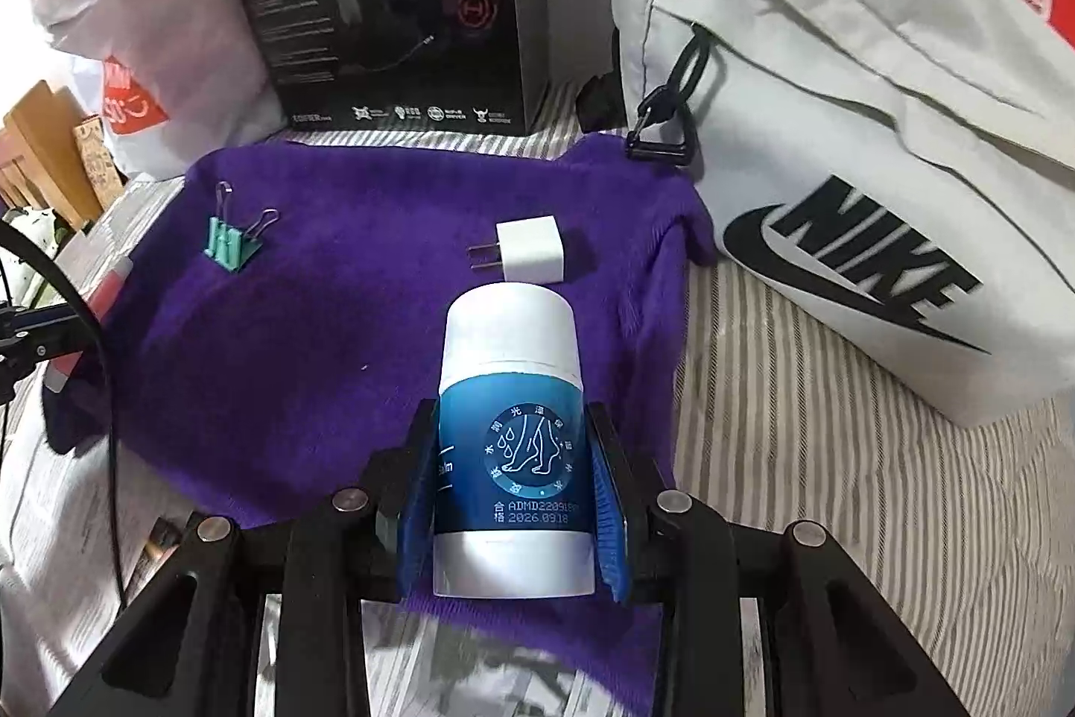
> Could you estimate how far the grey Nike bag is from the camera? Use meters. Number only.
0.145
> Along the viewing direction, how far away is the blue label? Use meters. Number only.
0.087
> How wide does the blue label measure? Use meters. Number only.
0.032
